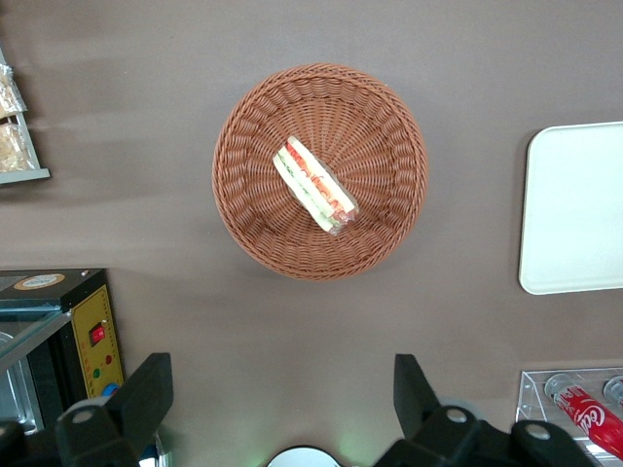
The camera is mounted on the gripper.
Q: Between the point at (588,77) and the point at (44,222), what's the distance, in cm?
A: 83.5
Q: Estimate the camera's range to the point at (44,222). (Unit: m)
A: 0.580
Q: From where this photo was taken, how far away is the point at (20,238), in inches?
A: 23.1
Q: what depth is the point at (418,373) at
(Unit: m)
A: 0.129
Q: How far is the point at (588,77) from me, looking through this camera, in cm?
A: 53.6
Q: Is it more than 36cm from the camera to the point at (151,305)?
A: Yes
